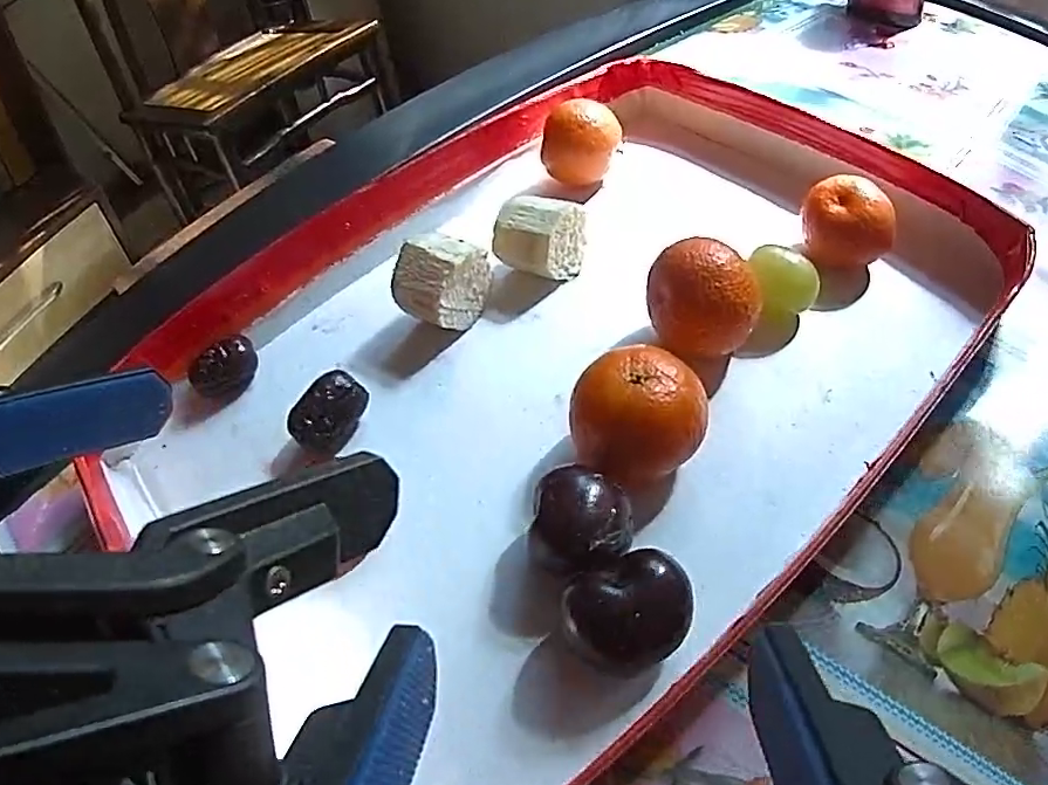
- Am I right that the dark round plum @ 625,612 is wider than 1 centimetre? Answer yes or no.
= yes
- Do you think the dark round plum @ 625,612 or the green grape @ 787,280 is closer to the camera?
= dark round plum
